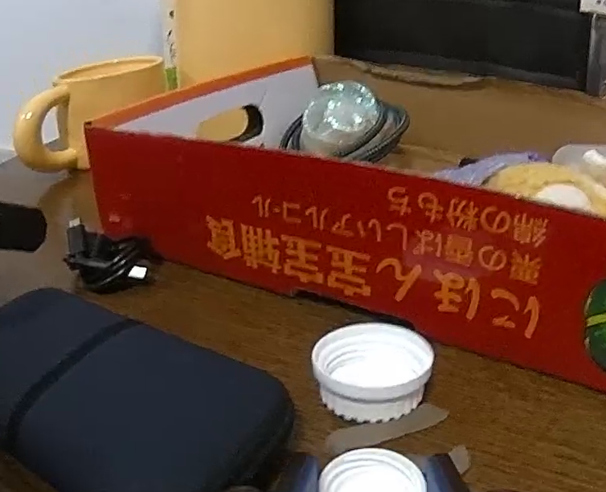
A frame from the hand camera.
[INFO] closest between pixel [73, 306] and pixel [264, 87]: Pixel [73, 306].
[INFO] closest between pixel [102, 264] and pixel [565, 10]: Pixel [102, 264].
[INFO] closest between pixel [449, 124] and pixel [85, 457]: Pixel [85, 457].
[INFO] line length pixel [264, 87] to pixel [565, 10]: 26.8cm.
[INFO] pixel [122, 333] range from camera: 20.0cm.
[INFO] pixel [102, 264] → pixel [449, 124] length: 26.9cm.
